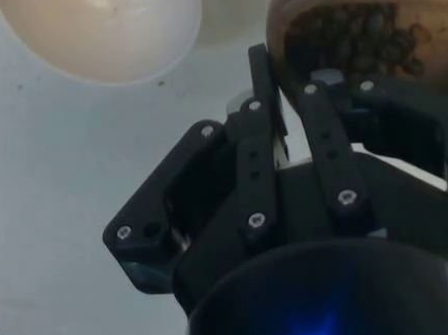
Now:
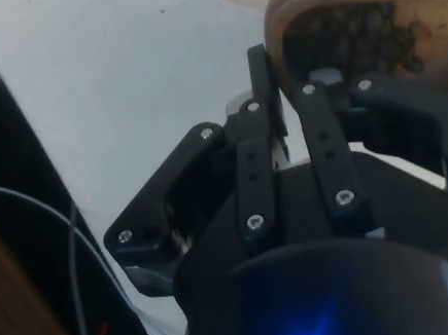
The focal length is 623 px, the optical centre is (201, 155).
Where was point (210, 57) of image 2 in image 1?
[75, 127]
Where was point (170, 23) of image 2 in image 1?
[29, 97]
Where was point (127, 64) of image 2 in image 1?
out of view
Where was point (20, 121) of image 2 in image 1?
out of view
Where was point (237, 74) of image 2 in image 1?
[104, 142]
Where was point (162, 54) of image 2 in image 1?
[25, 128]
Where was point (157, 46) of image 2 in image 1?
[19, 121]
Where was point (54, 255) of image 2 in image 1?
out of view
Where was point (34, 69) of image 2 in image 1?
out of view
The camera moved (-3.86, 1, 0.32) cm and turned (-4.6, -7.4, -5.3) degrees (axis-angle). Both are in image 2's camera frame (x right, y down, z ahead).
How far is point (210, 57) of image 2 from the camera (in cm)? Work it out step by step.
Match in image 1: (75, 127)
Lens distortion: small
With the camera's turn undone = (75, 127) rotated by (4.6, 7.4, 5.3) degrees = (162, 70)
Shift in x = 162 − 210 = -48 px
Pixels from centre = 162 − 201 = -39 px
Depth = (focal length × move right − pixels from centre × move ahead) ÷ shift = (623 × (-3.86) − (-39) × 0.32) ÷ (-48) = (-2404.78 − (-12.48)) ÷ (-48) = -2392.3 ÷ (-48) = 49.8 cm
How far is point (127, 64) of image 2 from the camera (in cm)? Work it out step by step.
Match in image 1: out of view, so can't triangulate
Depth by eye ≈ 53.1 cm
